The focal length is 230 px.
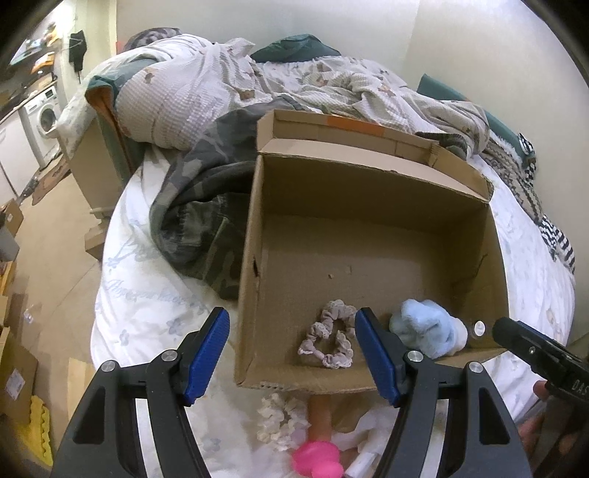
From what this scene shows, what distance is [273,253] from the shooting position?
261 millimetres

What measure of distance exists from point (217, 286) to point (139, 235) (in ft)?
0.494

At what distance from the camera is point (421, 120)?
442mm

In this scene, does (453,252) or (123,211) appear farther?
(123,211)

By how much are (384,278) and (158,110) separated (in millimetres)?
446

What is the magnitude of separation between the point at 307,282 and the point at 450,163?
29.7 cm

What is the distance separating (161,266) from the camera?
25.1 cm

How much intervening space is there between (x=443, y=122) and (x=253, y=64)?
736mm

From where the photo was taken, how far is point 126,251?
25.9 cm

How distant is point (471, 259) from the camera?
233 mm

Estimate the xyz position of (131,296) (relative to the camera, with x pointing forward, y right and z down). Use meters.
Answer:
(0.224, -0.198, 0.057)

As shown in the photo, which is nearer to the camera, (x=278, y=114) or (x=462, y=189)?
(x=462, y=189)

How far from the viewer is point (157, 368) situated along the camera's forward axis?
6.3cm

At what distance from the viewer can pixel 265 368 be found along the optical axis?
0.182m

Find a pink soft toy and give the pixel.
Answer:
(316, 459)

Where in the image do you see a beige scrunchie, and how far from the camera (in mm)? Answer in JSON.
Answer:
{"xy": [327, 339], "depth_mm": 225}

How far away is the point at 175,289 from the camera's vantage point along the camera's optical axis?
0.781 feet

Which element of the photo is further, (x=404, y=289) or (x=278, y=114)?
(x=278, y=114)

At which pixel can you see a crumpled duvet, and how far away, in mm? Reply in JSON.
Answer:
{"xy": [206, 85], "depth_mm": 353}

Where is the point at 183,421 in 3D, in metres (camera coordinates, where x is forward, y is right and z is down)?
(0.046, -0.031, 0.050)

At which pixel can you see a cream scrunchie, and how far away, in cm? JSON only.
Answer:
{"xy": [281, 420], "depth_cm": 16.6}

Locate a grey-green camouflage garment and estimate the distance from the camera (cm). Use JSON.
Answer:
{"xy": [198, 213], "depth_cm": 24.7}

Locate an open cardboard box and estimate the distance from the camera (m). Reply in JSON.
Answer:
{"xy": [368, 191], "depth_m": 0.222}
